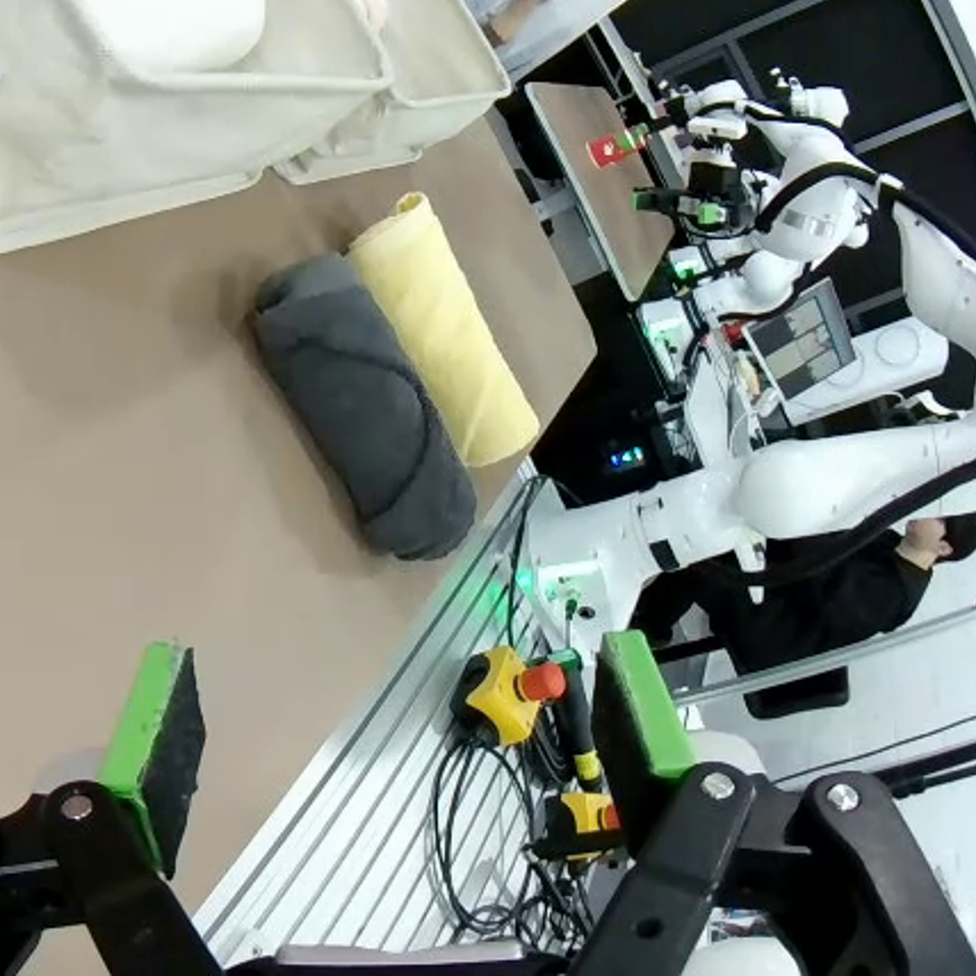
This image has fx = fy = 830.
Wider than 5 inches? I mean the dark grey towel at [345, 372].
no
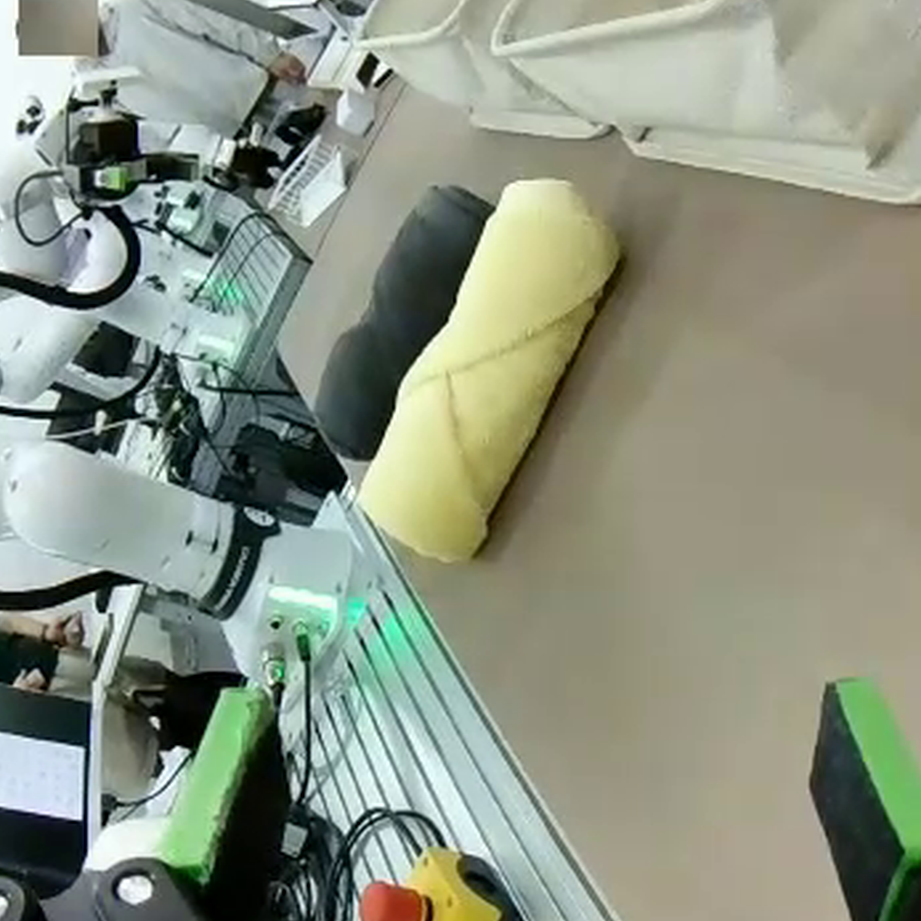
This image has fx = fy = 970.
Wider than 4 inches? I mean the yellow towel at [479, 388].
no
